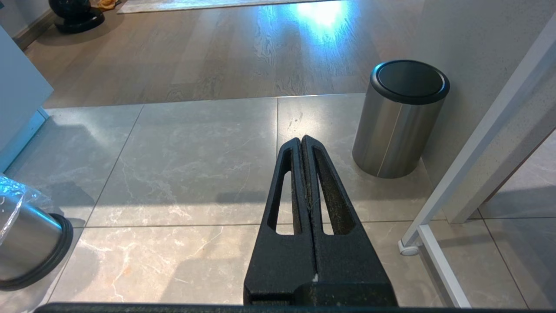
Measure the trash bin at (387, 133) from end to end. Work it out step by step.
Actual size ≈ 35.9 cm
Opposite edges: (371, 174), (418, 62)
Size in the image = √((418 - 371)² + (174 - 62)²) = 121 px
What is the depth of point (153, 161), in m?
1.00
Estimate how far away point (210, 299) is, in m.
0.70
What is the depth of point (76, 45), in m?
1.58
